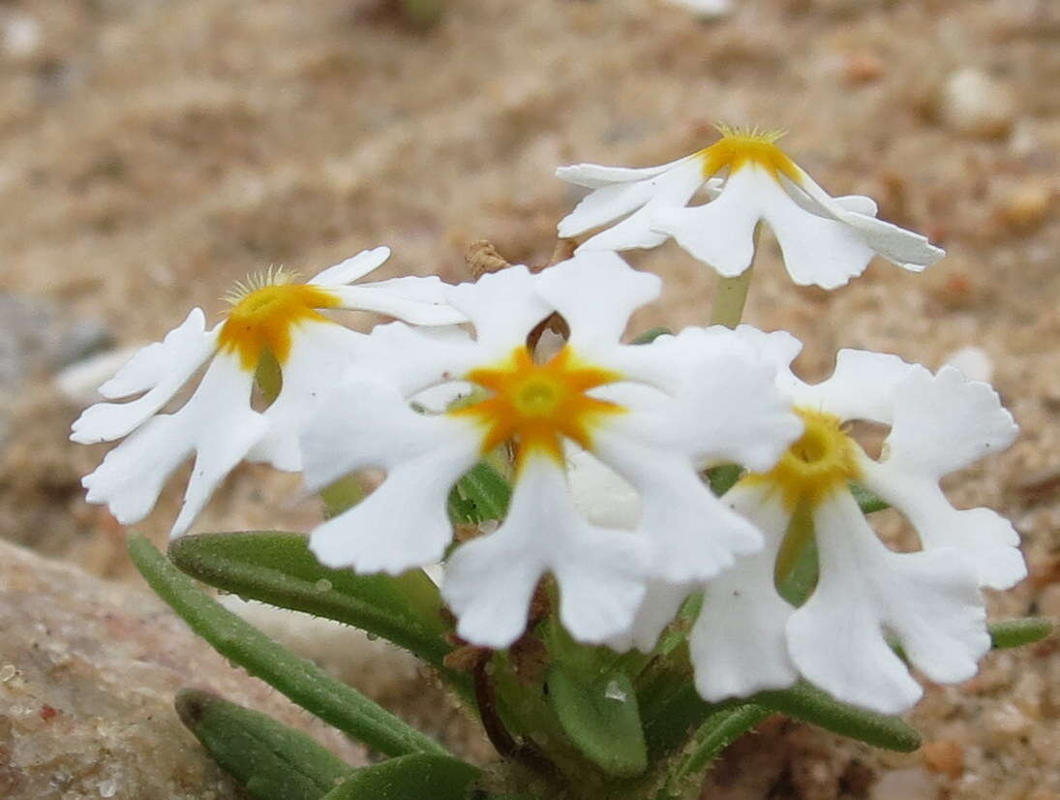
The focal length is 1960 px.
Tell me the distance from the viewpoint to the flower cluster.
Roughly 1.6 inches
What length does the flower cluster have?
Roughly 0.8 inches
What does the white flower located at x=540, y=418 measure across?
Roughly 0.4 inches
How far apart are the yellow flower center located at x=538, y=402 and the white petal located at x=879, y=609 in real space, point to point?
Roughly 0.3 inches
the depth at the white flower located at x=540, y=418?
Roughly 1.7 inches
